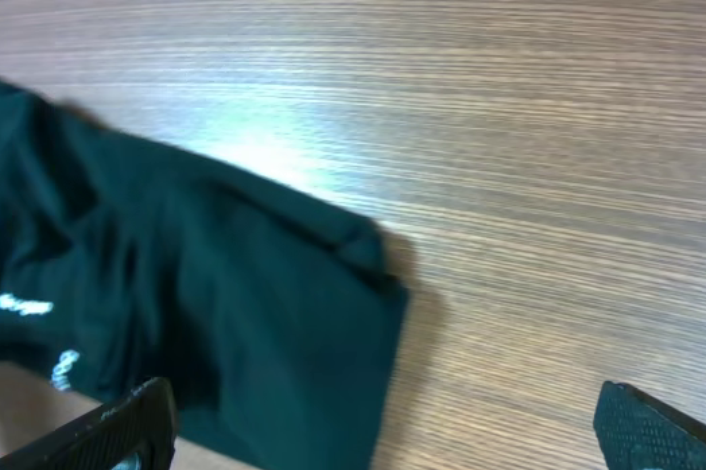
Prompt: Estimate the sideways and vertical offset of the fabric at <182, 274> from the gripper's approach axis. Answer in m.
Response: left 0.132 / down 0.059

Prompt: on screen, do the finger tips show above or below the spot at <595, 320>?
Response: below

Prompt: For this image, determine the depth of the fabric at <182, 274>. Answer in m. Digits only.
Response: 0.268

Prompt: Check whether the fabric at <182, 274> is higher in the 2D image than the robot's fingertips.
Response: yes

